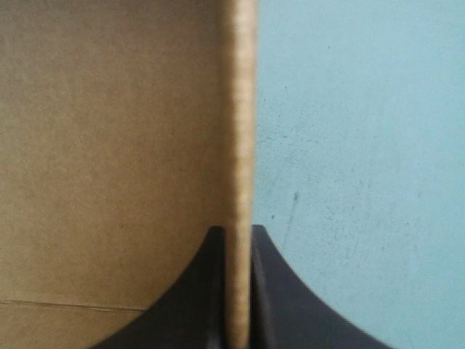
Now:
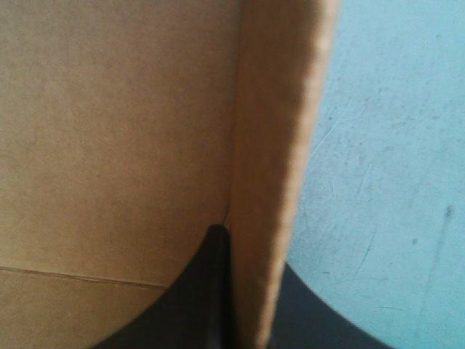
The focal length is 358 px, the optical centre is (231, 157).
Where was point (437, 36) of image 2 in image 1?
[283, 88]
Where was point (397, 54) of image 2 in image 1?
[257, 99]
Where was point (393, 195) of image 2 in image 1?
[258, 186]
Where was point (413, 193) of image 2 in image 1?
[271, 184]
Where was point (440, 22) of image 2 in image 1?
[285, 80]
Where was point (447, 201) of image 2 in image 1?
[295, 189]
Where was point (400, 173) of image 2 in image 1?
[262, 172]
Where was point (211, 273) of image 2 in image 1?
on the gripper
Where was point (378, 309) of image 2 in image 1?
hidden
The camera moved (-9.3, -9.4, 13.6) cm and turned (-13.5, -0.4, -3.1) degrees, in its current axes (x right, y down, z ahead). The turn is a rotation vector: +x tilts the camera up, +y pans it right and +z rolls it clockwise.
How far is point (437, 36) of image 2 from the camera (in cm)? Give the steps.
In image 1: (283, 88)
Lens distortion: small
Corrected for the turn = (283, 88) rotated by (13.5, 0.4, 3.1) degrees = (296, -2)
Parallax in x = 296 − 437 = -141 px
Pixels from centre = 296 − 231 = 65 px
Depth = (focal length × move right − pixels from centre × move ahead) ÷ parallax = (358 × (-9.3) − 65 × 13.6) ÷ (-141) = (-3329.4 − 884) ÷ (-141) = -4213.4 ÷ (-141) = 29.9 cm
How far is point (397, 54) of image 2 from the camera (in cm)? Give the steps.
In image 1: (257, 99)
Lens distortion: small
Corrected for the turn = (257, 99) rotated by (13.5, 0.4, 3.1) degrees = (267, 9)
Parallax in x = 267 − 397 = -130 px
Pixels from centre = 267 − 231 = 36 px
Depth = (focal length × move right − pixels from centre × move ahead) ÷ parallax = (358 × (-9.3) − 36 × 13.6) ÷ (-130) = (-3329.4 − 489.6) ÷ (-130) = -3819 ÷ (-130) = 29.4 cm
